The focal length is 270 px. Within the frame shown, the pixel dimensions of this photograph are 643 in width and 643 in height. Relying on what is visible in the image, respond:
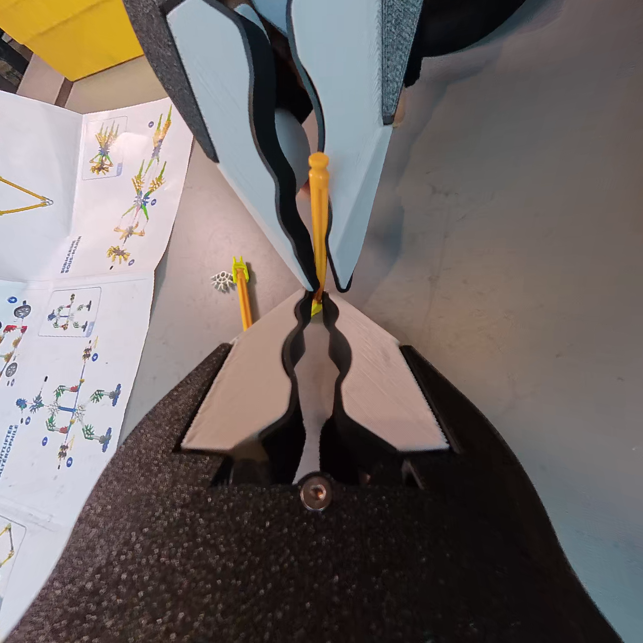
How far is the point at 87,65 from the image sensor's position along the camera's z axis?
35.6 centimetres

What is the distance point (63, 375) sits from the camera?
231mm

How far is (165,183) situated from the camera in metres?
0.251

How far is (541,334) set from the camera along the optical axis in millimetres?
124

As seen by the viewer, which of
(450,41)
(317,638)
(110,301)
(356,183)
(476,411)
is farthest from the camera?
(110,301)

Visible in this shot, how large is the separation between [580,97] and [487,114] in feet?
0.140

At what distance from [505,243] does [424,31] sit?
15.8 cm

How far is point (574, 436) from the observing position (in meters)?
0.111

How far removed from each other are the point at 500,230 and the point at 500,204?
16mm

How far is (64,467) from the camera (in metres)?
0.202

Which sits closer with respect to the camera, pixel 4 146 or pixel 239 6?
pixel 239 6

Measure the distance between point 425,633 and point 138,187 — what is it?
0.344 m

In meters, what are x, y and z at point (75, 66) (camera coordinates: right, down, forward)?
(-0.326, -0.339, 0.361)

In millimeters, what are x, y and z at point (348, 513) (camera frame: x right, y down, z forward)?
(5, 35, 49)

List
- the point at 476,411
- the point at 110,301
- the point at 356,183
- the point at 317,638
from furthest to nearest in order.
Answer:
the point at 110,301 > the point at 356,183 > the point at 476,411 > the point at 317,638

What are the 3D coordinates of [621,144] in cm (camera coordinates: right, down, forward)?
(14.7, -8.6, 13.2)

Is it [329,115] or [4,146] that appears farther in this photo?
[4,146]

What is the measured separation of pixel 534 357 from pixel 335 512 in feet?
0.395

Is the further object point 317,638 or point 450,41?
point 450,41

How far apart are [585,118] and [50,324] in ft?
1.383

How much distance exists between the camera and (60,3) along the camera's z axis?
287 millimetres

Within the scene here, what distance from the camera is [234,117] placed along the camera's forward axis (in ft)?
0.307

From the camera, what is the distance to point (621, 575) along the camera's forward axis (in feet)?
0.318
